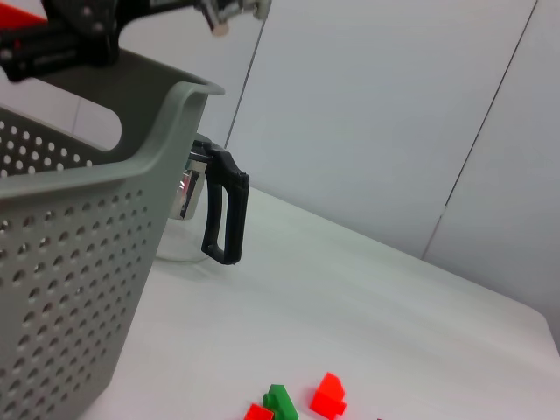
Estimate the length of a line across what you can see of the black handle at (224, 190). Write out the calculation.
Real size ~ 10.9 cm
Opposite edges: (224, 264), (225, 150)
Size in pixels = sqrt((225 - 224)**2 + (264 - 150)**2) = 114 px
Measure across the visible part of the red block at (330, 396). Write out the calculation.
Real size ~ 2.2 cm
Opposite edges: (317, 389), (346, 405)
Size in pixels = sqrt((346 - 317)**2 + (405 - 389)**2) = 33 px
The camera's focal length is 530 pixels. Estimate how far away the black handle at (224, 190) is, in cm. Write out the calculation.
Depth = focal length * real size / size in pixels = 530 * 10.9 / 114 = 50.7 cm
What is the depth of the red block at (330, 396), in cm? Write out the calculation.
Depth = focal length * real size / size in pixels = 530 * 2.2 / 33 = 35.3 cm
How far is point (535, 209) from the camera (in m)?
0.802
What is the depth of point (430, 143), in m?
0.841
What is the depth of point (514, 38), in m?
0.779
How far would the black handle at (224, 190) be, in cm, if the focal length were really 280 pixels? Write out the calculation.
Depth = focal length * real size / size in pixels = 280 * 10.9 / 114 = 26.8 cm
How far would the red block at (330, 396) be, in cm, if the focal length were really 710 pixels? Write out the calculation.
Depth = focal length * real size / size in pixels = 710 * 2.2 / 33 = 47.3 cm
